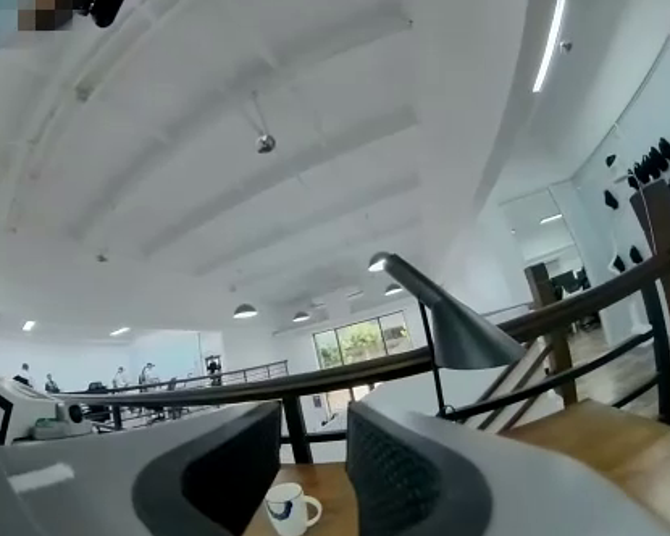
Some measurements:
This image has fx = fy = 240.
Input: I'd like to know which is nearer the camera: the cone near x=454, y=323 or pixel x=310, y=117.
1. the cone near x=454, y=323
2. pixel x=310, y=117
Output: 1.
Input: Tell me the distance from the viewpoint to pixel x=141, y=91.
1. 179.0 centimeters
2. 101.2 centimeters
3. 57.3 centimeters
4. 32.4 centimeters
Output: 1.
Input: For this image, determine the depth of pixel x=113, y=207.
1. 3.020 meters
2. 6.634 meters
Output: 1.
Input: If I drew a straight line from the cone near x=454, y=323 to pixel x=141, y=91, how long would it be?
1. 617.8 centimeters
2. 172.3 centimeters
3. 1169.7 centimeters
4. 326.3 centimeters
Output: 4.
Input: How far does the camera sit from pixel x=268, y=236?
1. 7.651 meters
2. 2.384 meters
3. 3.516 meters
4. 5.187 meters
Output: 4.
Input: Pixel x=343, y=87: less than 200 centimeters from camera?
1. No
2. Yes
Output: 1.
